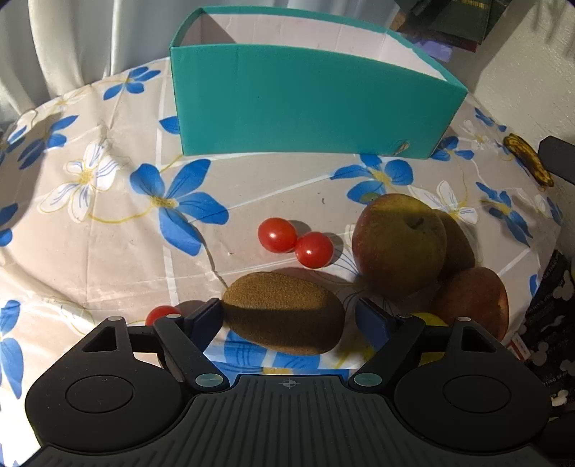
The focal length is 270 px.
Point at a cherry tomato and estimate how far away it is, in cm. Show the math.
Position in the image: (276, 234)
Endpoints: (257, 235), (297, 235)
Span in pixels = 297 − 257 = 40 px
True span ≈ 2.7 cm
Distance = focal length × true span ÷ span in pixels = 270 × 2.7 ÷ 40 = 18.2 cm
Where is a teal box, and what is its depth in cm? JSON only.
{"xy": [264, 80], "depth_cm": 18.5}
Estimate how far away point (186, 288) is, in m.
0.172
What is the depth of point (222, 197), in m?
0.217
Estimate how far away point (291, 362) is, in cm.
15.5
